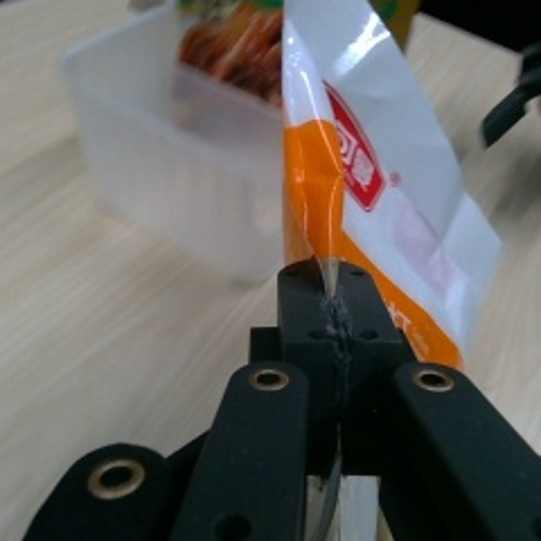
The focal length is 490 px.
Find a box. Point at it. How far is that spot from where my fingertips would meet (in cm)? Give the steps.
Where the fingertips would meet: at (319, 303), depth ≈ 11.4 cm
Box: at (183, 138), depth ≈ 21.9 cm
Forward = object depth - fingertip depth = 21.9 - 11.4 = 10.5 cm
Right of the fingertips ≈ -5.2 cm
Down from the fingertips ≈ -6.7 cm
Distance = √(forward² + right² + down²) = √(10.5² + (-5.2)² + (-6.7)²) = 13.5 cm
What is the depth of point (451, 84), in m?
0.490
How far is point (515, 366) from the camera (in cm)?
28.3
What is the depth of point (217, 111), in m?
0.314
